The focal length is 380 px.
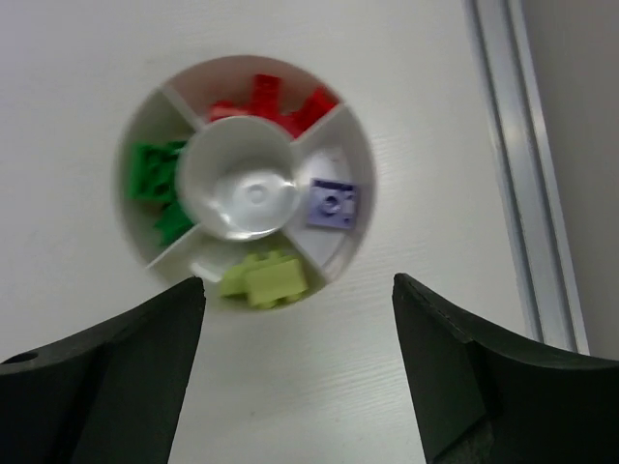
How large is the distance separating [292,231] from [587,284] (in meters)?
0.280

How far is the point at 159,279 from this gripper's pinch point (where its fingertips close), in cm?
10.0

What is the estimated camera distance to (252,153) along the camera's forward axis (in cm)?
20.3

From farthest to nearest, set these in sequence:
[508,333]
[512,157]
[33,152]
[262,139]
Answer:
[512,157] > [33,152] > [262,139] > [508,333]

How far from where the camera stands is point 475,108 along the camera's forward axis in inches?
12.46

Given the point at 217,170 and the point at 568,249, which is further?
the point at 568,249

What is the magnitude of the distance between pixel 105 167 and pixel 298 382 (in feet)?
0.751

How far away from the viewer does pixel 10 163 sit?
0.294 metres

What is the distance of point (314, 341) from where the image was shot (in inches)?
12.16

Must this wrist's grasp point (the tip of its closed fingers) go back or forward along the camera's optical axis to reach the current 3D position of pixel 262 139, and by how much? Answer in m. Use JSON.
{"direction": "forward", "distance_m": 0.047}

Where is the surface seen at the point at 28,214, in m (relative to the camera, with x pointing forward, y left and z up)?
(0.295, 0.221, 0.016)

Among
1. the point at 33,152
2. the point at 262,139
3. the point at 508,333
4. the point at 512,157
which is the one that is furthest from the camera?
the point at 512,157

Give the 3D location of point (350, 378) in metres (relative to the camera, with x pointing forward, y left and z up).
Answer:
(0.311, -0.032, -0.117)

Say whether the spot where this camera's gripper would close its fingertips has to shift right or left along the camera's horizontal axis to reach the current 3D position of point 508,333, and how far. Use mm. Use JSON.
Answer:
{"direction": "right", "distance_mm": 51}

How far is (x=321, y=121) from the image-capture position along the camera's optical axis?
0.216m

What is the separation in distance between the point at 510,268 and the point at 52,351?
326mm

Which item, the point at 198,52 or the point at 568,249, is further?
the point at 568,249

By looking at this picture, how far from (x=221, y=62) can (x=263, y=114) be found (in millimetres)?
36

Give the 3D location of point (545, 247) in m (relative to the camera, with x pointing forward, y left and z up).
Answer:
(0.327, -0.202, -0.011)

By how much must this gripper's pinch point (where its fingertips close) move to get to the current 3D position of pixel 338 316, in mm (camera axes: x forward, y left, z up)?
(161, -27, -47)

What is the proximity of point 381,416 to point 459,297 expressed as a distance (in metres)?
0.117

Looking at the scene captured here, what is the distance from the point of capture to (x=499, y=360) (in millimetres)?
68

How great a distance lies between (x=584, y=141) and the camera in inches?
12.44

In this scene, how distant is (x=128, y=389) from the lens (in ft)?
0.289

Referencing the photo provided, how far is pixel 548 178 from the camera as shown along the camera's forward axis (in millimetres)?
328

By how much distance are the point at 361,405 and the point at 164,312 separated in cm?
24.8

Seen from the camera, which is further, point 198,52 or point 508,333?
point 198,52
